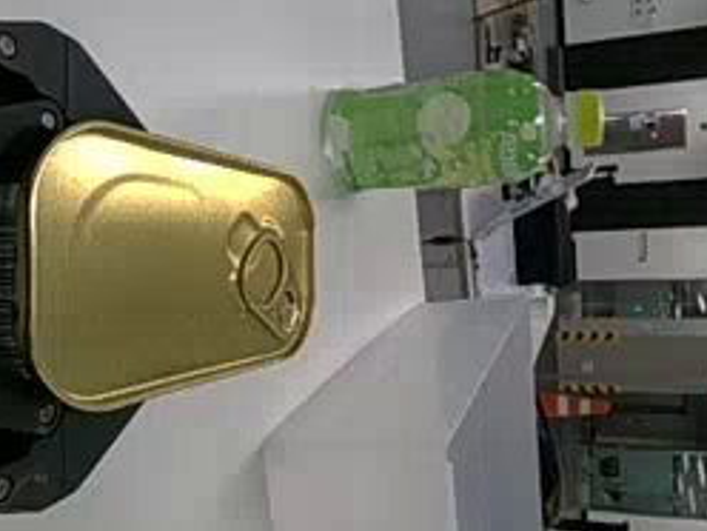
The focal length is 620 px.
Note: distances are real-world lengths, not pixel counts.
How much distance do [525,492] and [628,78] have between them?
28.749 feet

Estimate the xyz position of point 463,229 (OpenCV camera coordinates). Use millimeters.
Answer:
(202, -65, 1118)

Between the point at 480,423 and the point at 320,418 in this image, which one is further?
the point at 480,423

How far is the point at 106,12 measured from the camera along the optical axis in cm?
21.5

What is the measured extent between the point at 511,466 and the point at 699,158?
870.3 cm

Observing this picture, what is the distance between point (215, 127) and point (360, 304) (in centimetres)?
16.8

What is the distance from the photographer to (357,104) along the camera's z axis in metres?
0.35

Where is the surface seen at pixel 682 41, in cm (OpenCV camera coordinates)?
(428.2, -292.3, 762.4)

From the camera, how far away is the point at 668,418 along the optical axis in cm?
826.4

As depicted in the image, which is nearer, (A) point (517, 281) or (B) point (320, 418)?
(B) point (320, 418)

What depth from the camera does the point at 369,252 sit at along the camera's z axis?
0.42m

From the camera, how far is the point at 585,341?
24.055 feet

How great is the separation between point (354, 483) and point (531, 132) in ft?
0.65

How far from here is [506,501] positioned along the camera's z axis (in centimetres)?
51.4

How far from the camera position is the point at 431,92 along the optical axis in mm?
332

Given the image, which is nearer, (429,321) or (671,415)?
(429,321)

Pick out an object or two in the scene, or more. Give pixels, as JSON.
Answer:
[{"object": "tin", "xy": [163, 269]}]

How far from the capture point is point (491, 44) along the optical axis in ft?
15.22
